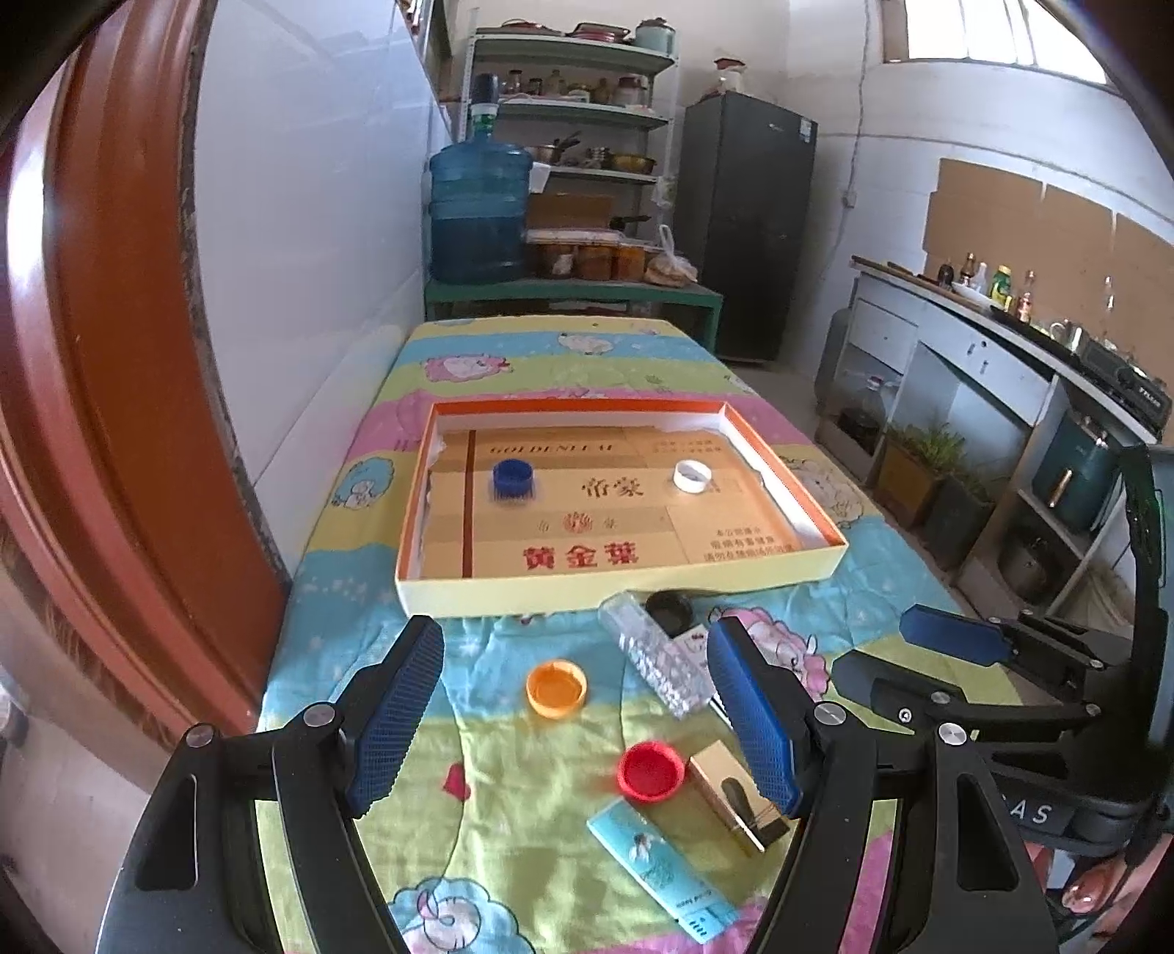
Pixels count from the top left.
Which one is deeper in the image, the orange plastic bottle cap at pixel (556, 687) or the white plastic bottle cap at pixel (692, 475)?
Looks like the white plastic bottle cap.
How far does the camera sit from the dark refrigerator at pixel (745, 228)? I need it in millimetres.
Depth: 1831 mm.
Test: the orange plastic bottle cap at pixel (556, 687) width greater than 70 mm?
Nope.
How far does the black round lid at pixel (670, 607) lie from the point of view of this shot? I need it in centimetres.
I'd estimate 26.3 cm.
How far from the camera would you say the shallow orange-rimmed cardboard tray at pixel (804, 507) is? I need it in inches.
13.3 in.
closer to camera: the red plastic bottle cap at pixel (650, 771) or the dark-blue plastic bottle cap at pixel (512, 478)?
The nearer one is the red plastic bottle cap.
